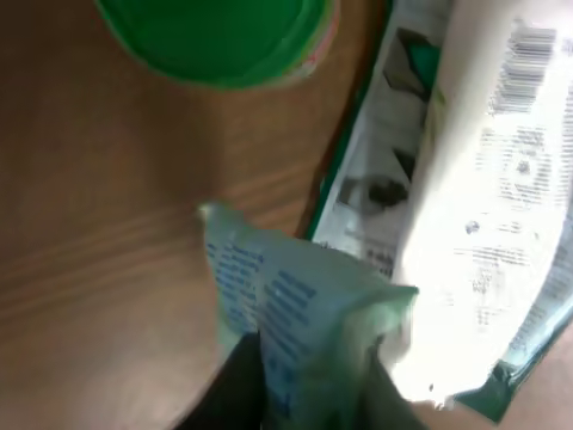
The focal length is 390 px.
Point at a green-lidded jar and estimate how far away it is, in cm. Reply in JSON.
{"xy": [227, 43], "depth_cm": 10.8}
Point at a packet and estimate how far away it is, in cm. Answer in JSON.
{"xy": [302, 294], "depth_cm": 7.7}
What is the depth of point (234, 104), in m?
0.20
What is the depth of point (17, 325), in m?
0.27
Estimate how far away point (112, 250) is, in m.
0.24
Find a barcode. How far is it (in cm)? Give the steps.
Pixel: (533, 41)
Edge pixels: (503, 66), (543, 77)
Size in the image = √((543 − 503)² + (77 − 66)²) = 41 px
True size ≈ 1.3 cm
Depth = focal length × true size / size in the image = 390 × 1.3 / 41 = 12.4 cm
